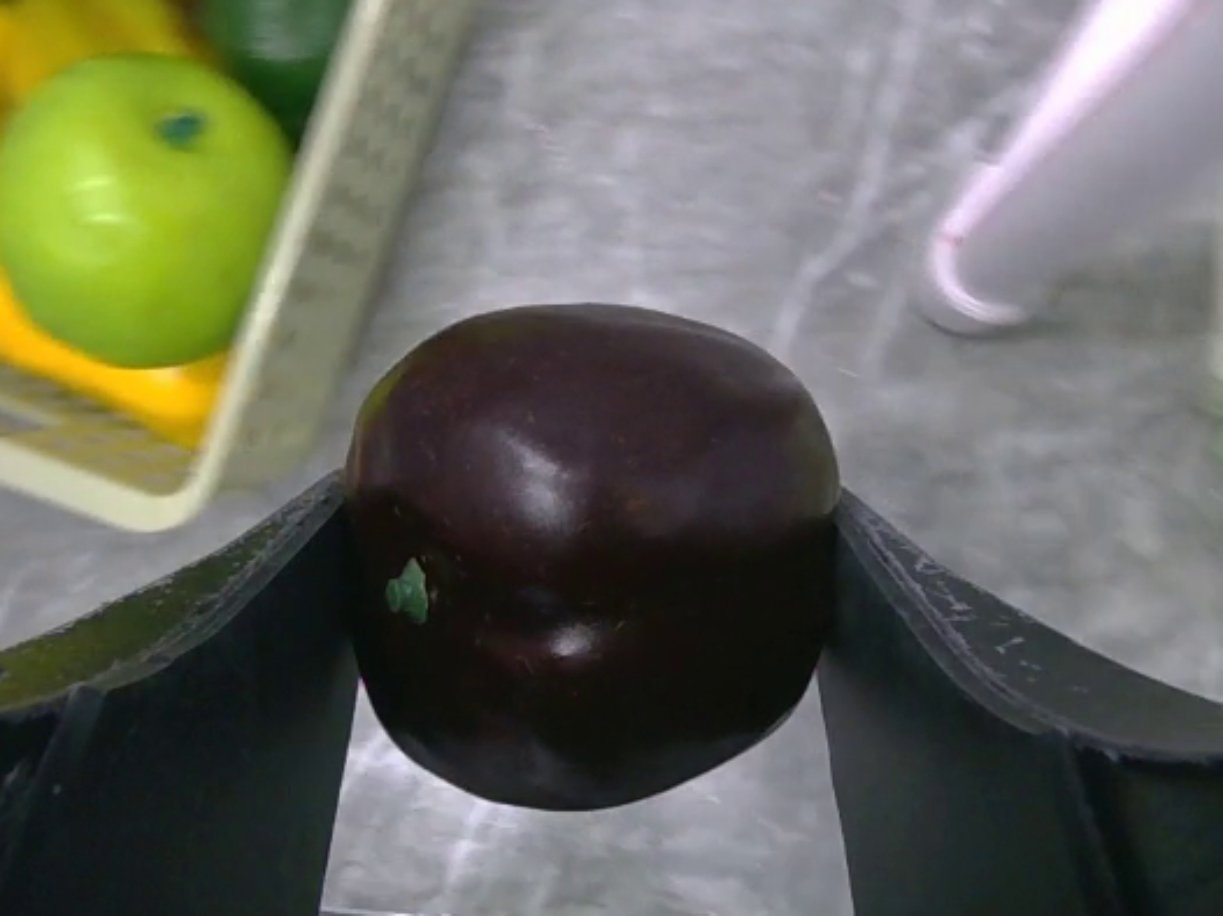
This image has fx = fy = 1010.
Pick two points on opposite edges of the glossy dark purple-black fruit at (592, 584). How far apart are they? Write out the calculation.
True span ~ 6.1 cm
Endpoints: (592, 305), (592, 807)
Span in the image = 807 - 305 = 502 px
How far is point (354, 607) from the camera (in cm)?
12.3
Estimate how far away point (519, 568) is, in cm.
11.0
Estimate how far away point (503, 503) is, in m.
0.11
